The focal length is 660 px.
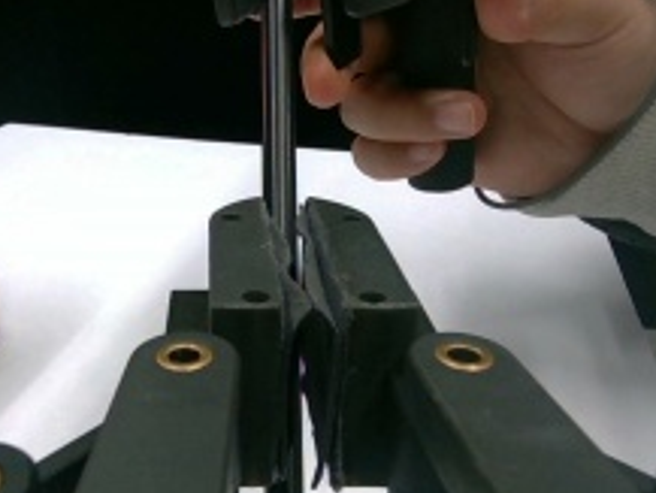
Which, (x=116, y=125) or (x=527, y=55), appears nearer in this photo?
(x=527, y=55)

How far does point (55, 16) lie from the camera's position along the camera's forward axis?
93.6cm

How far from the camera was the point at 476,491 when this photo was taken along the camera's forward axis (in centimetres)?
6.2

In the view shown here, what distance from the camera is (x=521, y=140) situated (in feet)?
0.814

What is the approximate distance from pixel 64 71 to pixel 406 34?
88.5 cm

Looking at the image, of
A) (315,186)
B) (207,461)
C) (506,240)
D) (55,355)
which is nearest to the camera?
(207,461)

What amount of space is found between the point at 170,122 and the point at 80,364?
0.695 metres

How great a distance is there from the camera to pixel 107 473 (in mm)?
57

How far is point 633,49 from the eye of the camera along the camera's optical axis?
0.224m

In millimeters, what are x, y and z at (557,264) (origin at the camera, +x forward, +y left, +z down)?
(389, -127, 11)

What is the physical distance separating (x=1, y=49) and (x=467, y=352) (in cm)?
111.3

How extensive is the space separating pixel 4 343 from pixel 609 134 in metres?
0.259

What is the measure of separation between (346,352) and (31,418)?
19.7 centimetres

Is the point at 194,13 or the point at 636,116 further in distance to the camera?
the point at 194,13

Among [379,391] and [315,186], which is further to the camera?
[315,186]

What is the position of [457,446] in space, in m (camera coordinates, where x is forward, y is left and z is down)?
(0.066, -0.013, 0.020)

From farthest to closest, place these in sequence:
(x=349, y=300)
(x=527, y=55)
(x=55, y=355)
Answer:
(x=55, y=355) → (x=527, y=55) → (x=349, y=300)

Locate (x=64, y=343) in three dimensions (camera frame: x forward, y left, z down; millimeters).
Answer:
(282, 119, 44)

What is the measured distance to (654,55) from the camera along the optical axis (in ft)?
0.750

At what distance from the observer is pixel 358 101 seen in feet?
0.714

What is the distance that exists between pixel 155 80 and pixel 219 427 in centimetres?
90.4

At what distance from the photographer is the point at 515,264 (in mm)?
386

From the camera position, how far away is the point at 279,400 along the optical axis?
0.283 feet
